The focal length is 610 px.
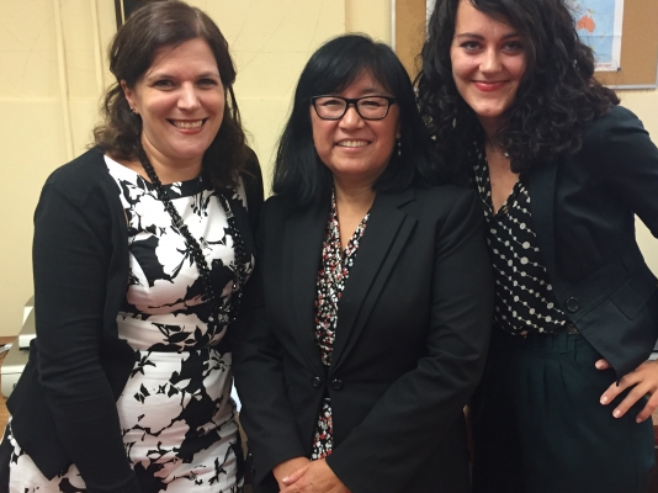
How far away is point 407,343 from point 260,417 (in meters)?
0.33

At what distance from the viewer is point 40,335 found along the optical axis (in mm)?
1101

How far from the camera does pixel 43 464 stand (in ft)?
3.75

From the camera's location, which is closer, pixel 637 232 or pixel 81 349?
pixel 81 349

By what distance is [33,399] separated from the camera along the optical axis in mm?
1168

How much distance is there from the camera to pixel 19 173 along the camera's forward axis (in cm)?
201

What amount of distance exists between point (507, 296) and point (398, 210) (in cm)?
29

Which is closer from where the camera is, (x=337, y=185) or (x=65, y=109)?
(x=337, y=185)

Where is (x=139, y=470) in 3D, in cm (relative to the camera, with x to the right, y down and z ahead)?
(-36, 43, 119)

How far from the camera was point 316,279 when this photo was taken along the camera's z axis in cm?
120

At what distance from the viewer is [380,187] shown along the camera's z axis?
4.11 ft

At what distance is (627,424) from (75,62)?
6.05ft

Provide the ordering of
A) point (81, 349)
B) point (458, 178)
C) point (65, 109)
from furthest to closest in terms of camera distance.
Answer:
point (65, 109), point (458, 178), point (81, 349)

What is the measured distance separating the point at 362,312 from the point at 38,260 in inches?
22.6

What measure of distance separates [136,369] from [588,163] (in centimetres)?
93

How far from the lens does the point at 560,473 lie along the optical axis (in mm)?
1180

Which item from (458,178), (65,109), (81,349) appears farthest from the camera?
(65,109)

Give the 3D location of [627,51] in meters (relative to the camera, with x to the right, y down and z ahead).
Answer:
(1.08, -0.71, 2.17)

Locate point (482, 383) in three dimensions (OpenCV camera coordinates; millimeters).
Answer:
(341, 305, 1339)

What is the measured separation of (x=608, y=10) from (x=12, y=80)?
6.57ft

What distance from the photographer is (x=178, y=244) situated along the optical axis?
1166mm

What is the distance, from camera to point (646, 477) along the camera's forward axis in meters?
1.17

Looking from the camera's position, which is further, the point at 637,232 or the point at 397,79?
the point at 637,232
